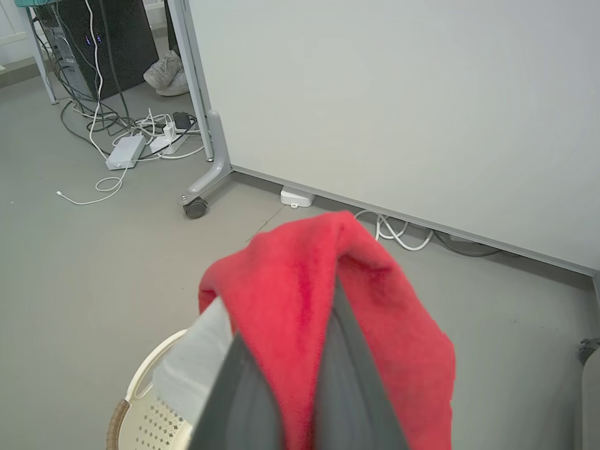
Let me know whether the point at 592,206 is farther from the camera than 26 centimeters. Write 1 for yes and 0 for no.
1
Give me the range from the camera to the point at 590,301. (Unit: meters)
0.610 meters
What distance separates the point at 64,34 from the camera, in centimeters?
131.0 centimeters
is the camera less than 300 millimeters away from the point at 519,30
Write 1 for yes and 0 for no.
0
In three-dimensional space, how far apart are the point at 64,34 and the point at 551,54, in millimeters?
1786 millimeters
